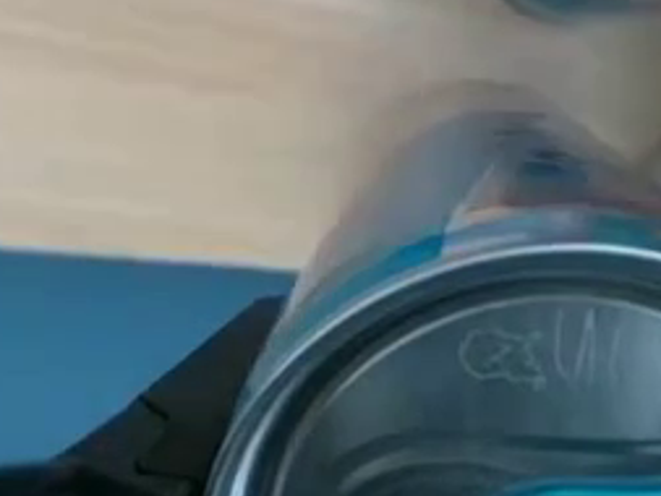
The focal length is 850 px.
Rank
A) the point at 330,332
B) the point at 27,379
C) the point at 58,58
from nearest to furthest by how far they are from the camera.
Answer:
the point at 330,332
the point at 58,58
the point at 27,379

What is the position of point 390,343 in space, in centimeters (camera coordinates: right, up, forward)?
(0.5, -0.7, 6.7)

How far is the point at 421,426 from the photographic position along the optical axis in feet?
0.221

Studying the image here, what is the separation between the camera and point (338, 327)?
0.216 feet

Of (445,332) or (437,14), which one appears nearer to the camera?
(445,332)

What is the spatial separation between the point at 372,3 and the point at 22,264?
0.113m

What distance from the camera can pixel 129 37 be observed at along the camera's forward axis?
18.6 cm

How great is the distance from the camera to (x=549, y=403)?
6.7cm

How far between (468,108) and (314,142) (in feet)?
0.117

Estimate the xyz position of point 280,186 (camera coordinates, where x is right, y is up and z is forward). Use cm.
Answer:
(-1.0, 1.4, 19.2)

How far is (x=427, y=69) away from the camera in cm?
19.2

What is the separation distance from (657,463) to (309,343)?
2.8 cm

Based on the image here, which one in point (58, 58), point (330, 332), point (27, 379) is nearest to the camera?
point (330, 332)

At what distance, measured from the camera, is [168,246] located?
192 mm

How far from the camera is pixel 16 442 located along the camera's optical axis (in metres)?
0.239

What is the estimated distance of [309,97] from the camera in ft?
0.625

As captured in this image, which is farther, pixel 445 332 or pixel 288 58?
pixel 288 58

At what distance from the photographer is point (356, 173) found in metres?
0.193

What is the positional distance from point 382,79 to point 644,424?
0.449 feet

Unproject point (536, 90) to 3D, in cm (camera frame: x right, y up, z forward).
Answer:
(4.9, 3.7, 19.6)

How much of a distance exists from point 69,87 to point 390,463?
143 mm

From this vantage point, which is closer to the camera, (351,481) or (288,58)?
(351,481)

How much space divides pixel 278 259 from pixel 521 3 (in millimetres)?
79
